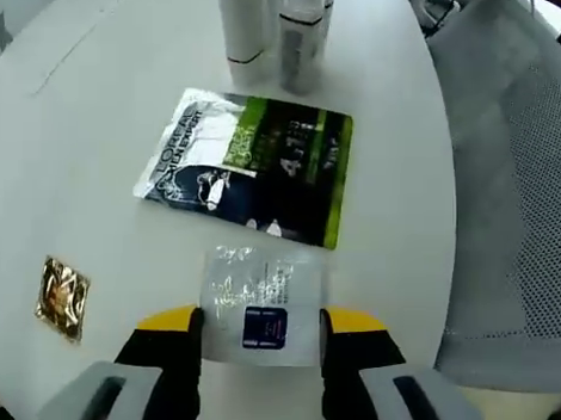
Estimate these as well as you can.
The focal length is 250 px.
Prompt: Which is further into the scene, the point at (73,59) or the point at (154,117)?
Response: point at (73,59)

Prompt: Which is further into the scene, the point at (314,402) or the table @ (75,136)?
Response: table @ (75,136)

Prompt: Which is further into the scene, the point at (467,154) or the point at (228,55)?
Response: point at (467,154)

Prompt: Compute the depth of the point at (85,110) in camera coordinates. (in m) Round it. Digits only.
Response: 0.21

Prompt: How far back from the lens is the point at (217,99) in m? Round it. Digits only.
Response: 0.21

